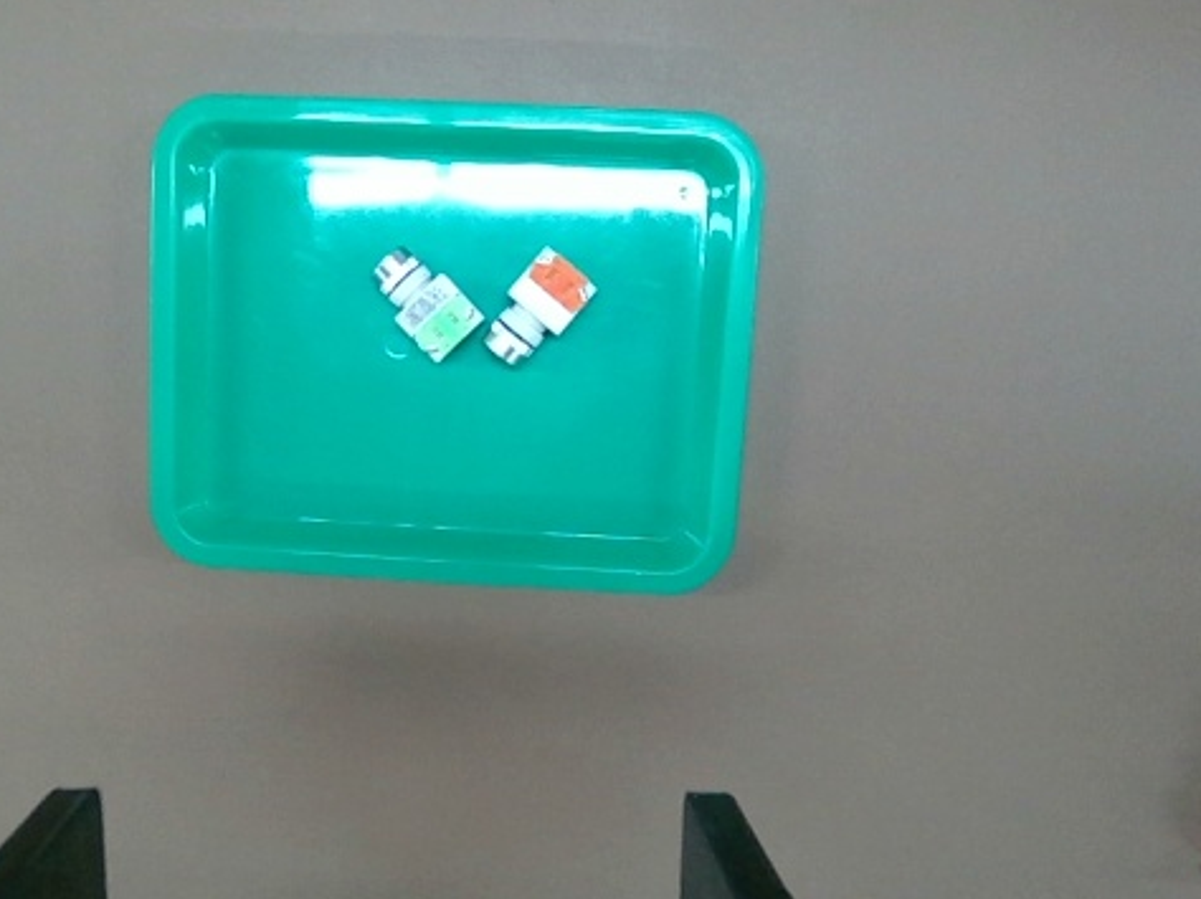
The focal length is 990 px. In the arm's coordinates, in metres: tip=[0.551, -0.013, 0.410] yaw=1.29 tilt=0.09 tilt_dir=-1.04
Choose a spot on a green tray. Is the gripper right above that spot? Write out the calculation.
Green tray: at (211, 462)
Going straight down, the gripper lands at: (487, 439)
Gap right in the image ≈ -0.164 m
Gap up in the image ≈ -0.011 m
Image right, in the arm's axes = (cos(yaw), sin(yaw)) = (cos(1.29), sin(1.29)) = (0.277, 0.961)
Image up, in the arm's axes = (-sin(yaw), cos(yaw)) = (-0.961, 0.277)
Move = gap right * image right + gap up * image up = -0.164 * (0.277, 0.961) + (-0.011) * (-0.961, 0.277) = (-0.035, -0.161) m
New position = tip + move = (0.551, -0.013) + (-0.035, -0.161) = (0.516, -0.174) m
Length of the move = sqrt((-0.035)^2 + (-0.161)^2) = 0.165 m
Lined up (within 0.02 m)? 0.165 >= 0.02, so no
